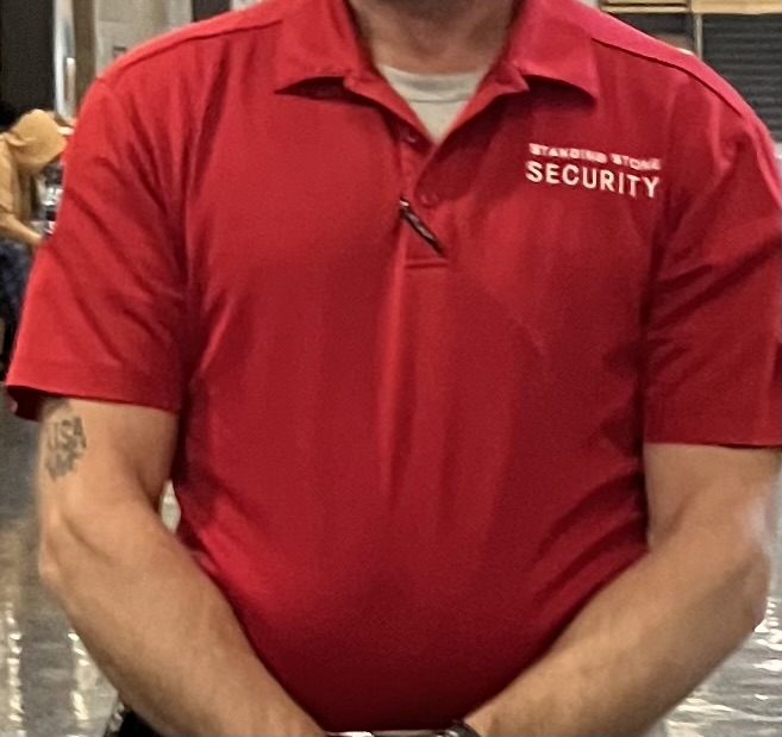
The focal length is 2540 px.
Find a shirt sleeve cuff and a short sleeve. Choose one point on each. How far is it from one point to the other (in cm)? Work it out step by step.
Shirt sleeve cuff: at (87, 387), depth ≈ 193.0 cm
Short sleeve: at (107, 274), depth ≈ 194.1 cm
Offset across the image ≈ 8.7 cm
Depth offset = 194.1 - 193.0 = 1.1 cm
Distance = √(offset across the image² + depth offset²) = √(8.7² + 1.1²) = 8.8 cm
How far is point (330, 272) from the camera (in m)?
1.935
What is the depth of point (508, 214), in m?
1.952
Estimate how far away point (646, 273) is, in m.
1.974
